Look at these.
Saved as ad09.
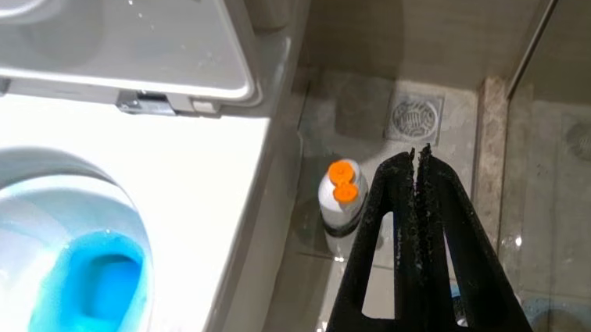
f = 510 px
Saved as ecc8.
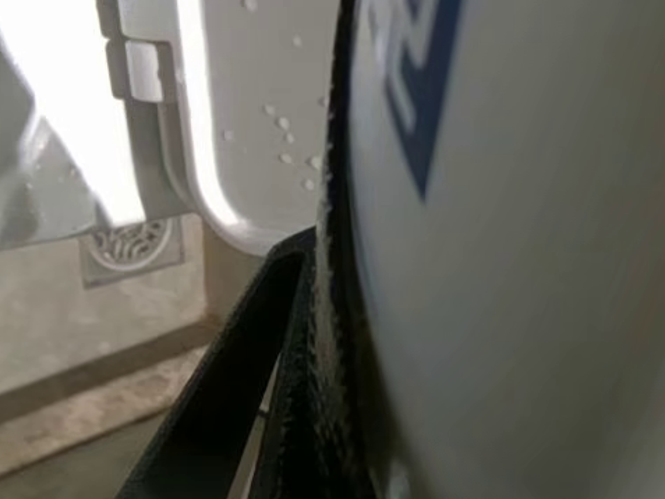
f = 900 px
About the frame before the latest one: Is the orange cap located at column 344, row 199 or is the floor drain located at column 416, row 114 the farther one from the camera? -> The floor drain.
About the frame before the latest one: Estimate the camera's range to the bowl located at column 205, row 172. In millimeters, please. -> ~489 millimeters.
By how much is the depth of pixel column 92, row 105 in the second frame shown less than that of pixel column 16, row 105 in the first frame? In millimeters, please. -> 216 millimeters.
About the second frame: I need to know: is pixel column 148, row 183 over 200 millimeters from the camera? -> Yes.
